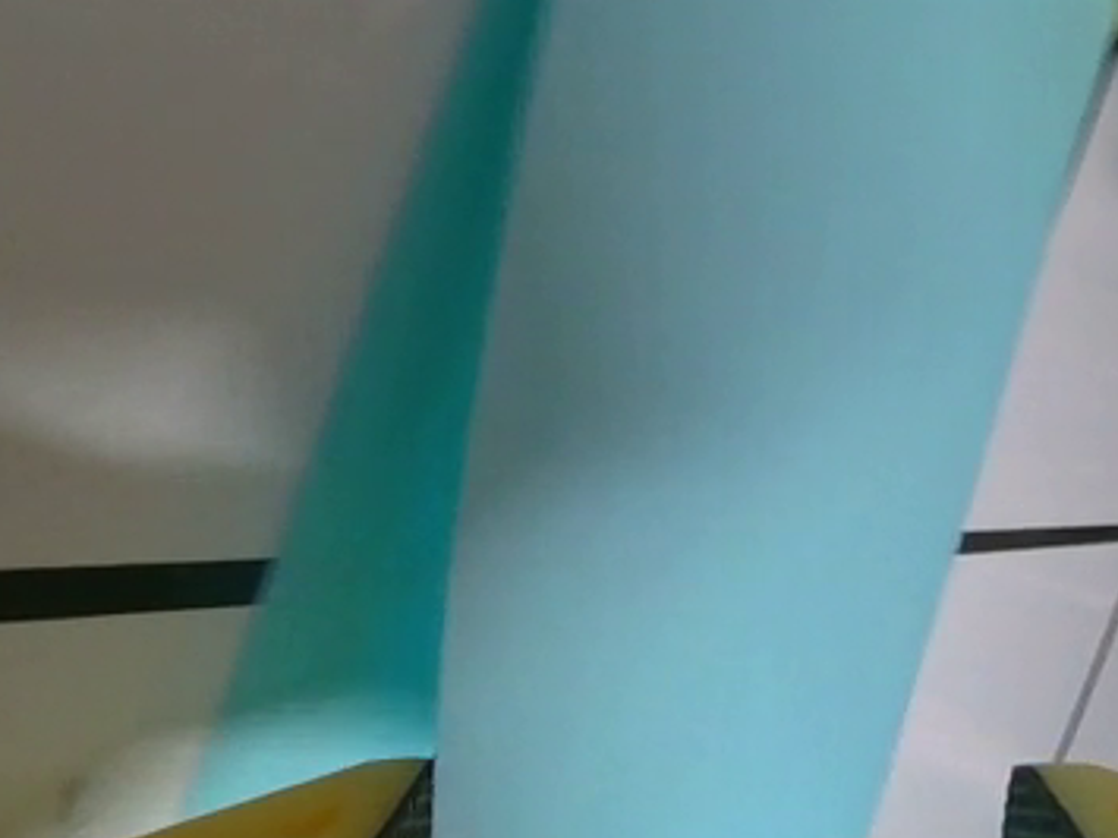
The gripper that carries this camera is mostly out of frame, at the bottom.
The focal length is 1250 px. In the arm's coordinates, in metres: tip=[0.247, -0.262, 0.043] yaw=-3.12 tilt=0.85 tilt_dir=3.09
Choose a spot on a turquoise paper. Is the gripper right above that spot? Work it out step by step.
Turquoise paper: at (788, 48)
Going straight down, the gripper lands at: (447, 614)
Error right in the picture: about 0.047 m
Error up in the picture: about 0.042 m
Picture right, in the arm's axes = (cos(yaw), sin(yaw)) = (cos(-3.12), sin(-3.12)) = (-1.000, -0.022)
Picture up, in the arm's axes = (-sin(yaw), cos(yaw)) = (0.022, -1.000)
Move = error right * picture right + error up * picture up = 0.047 * (-1.000, -0.022) + 0.042 * (0.022, -1.000) = (-0.046, -0.043) m
Goal = tip + move = (0.247, -0.262) + (-0.046, -0.043) = (0.201, -0.305) m
Length of the move = sqrt((-0.046)^2 + (-0.043)^2) = 0.063 m
Lined up (within 0.02 m)? 0.063 >= 0.02, so no
